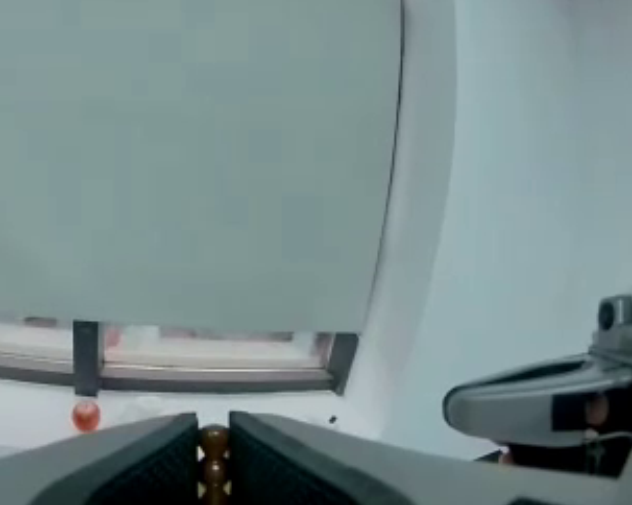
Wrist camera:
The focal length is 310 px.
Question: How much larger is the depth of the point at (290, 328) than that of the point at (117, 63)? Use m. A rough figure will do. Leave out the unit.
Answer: 0.36

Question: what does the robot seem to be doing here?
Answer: It's hard to tell, but the gripper is facing a window area with its jaws close together.

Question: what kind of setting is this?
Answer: indoors, by a window in a white-walled room

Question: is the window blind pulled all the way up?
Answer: No, it's lowered over most of the window.

